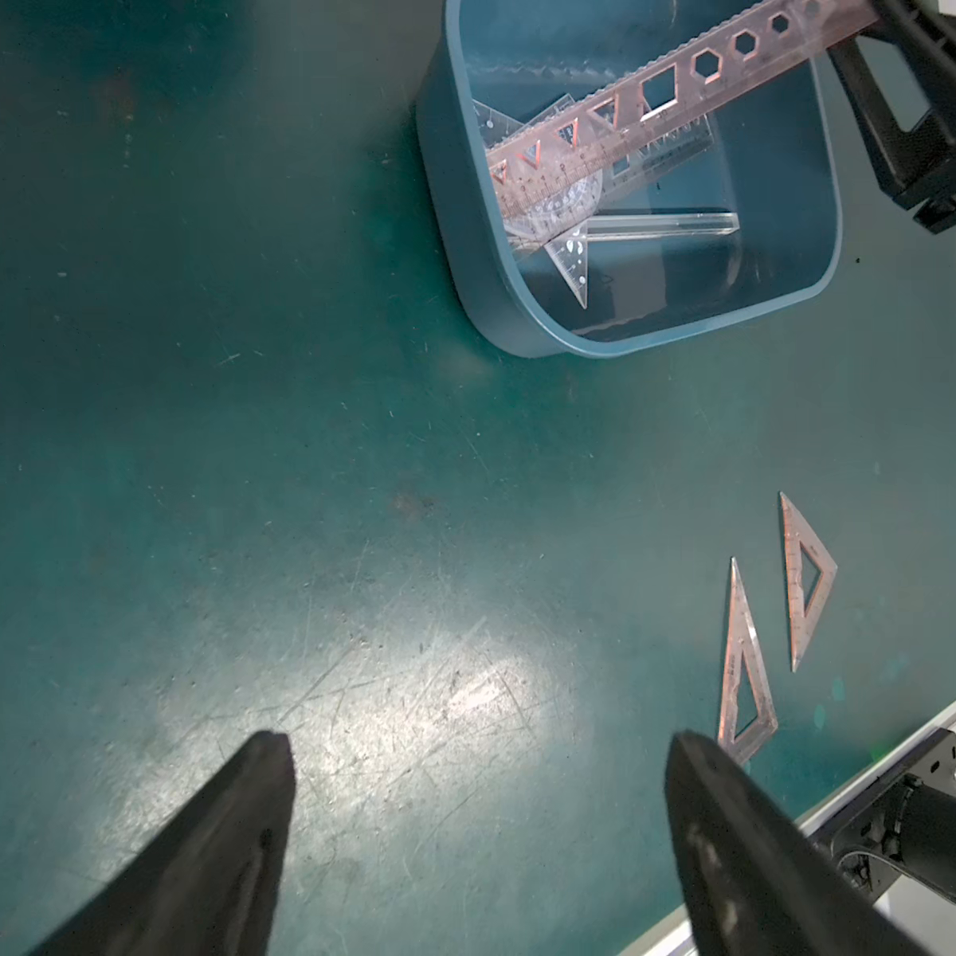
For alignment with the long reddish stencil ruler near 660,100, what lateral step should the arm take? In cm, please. 7.9 to the right
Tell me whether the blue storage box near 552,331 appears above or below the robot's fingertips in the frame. above
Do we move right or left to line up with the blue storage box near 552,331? right
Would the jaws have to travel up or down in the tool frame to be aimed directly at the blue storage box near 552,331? up
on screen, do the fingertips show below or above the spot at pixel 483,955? above
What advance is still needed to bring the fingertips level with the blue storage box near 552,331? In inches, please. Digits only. 6.2
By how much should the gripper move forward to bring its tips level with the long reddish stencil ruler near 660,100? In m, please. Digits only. 0.219
